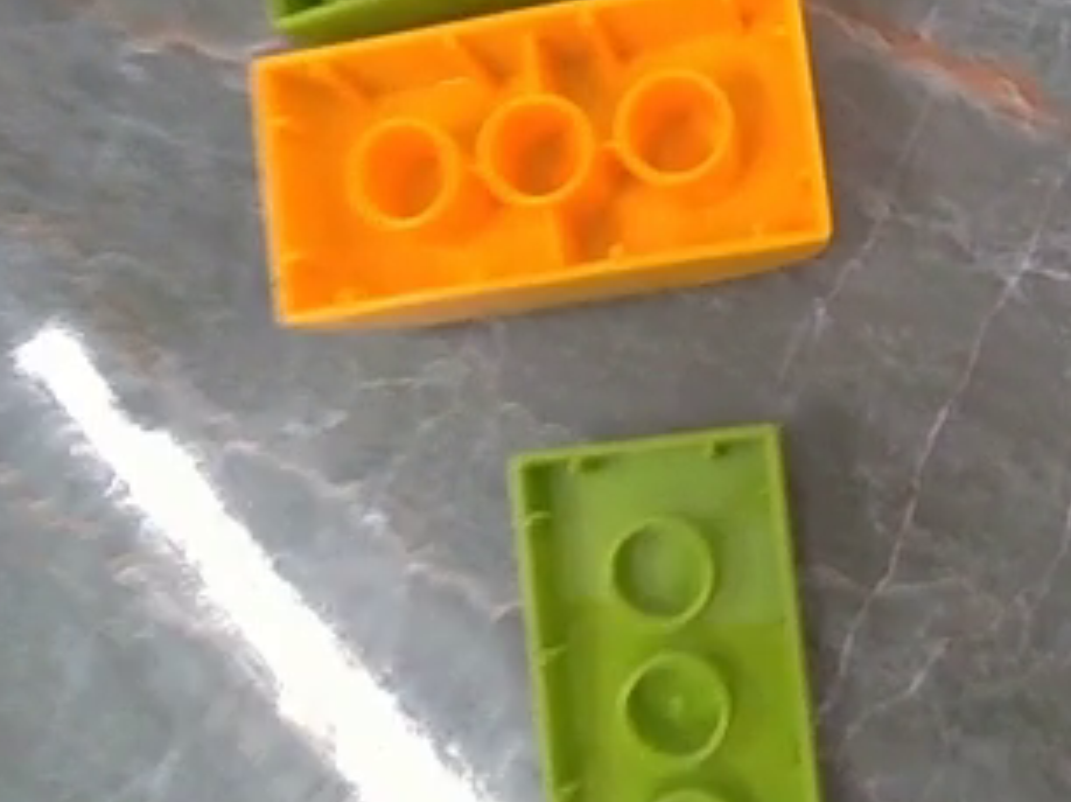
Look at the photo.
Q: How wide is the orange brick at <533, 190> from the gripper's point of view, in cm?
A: 3.3cm
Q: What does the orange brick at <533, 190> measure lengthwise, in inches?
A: 2.5in
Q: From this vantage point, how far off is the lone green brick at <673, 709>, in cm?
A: 16.2cm
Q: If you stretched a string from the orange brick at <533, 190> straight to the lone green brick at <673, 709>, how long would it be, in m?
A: 0.063m
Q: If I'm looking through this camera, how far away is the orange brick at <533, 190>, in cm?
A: 16.1cm
